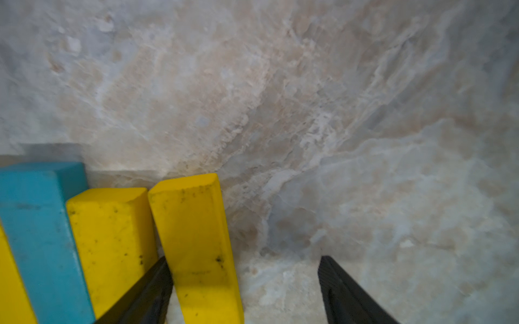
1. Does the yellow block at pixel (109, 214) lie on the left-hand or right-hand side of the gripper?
Left
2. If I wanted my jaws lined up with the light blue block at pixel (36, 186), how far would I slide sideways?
Left 9.1 cm
